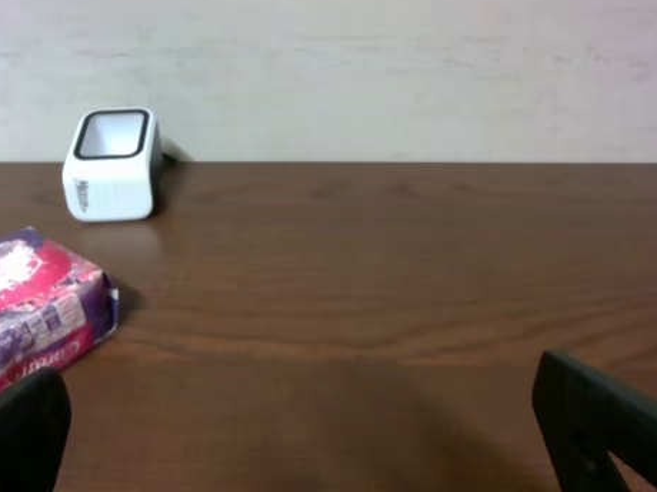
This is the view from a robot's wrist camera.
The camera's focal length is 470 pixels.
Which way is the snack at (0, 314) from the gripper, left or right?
left

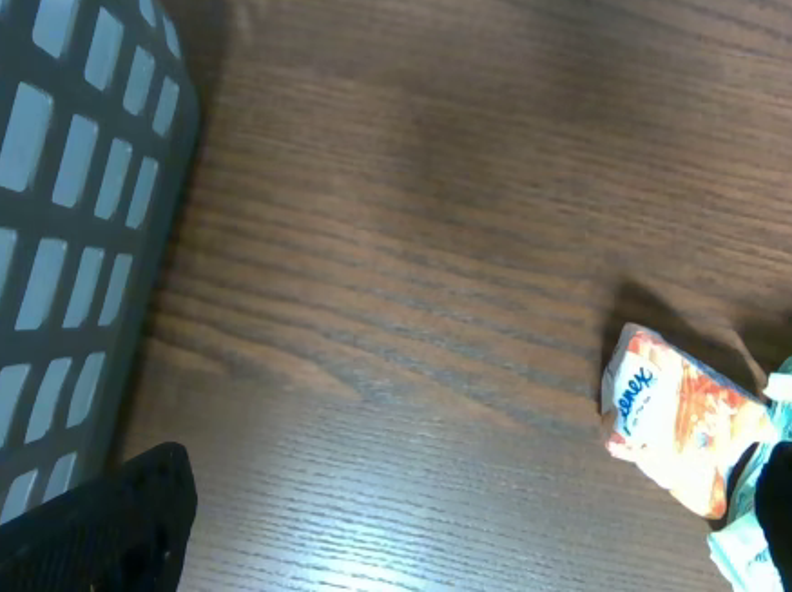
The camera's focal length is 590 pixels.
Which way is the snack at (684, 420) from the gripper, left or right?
right

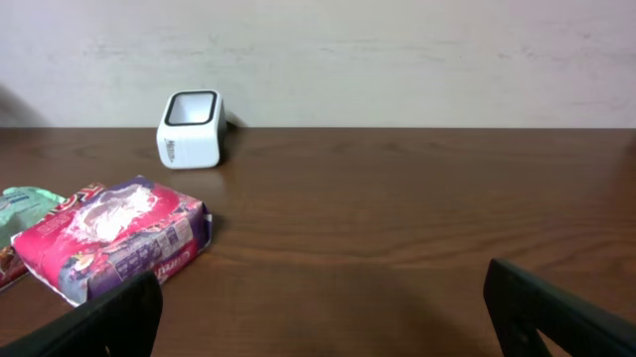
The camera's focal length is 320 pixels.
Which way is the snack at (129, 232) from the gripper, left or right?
left

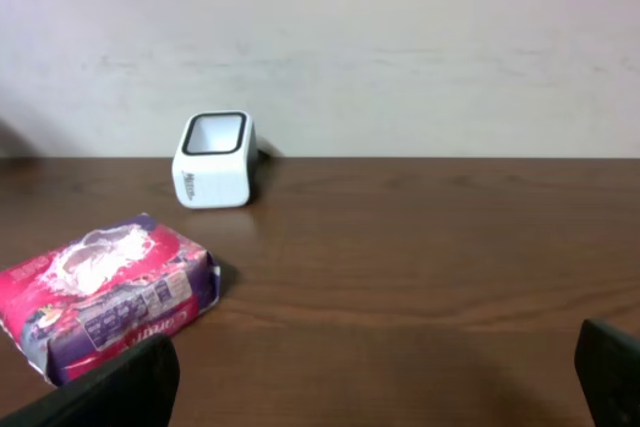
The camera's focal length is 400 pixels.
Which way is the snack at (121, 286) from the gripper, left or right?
left

